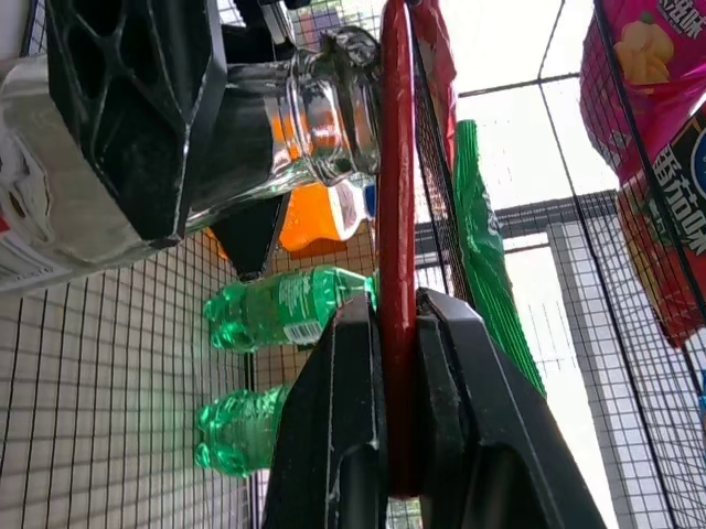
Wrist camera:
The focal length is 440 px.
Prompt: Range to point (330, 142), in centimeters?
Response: 9.5

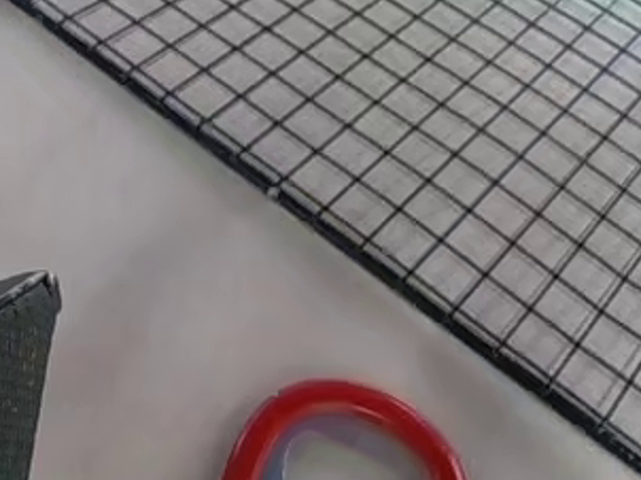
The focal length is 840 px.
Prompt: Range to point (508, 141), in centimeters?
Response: 22.5

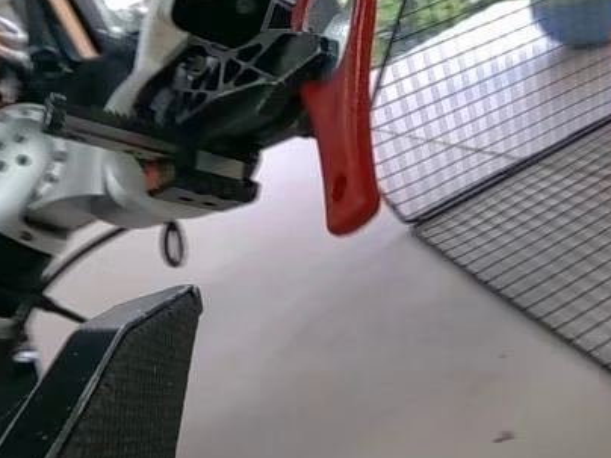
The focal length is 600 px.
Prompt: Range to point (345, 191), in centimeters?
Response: 15.1

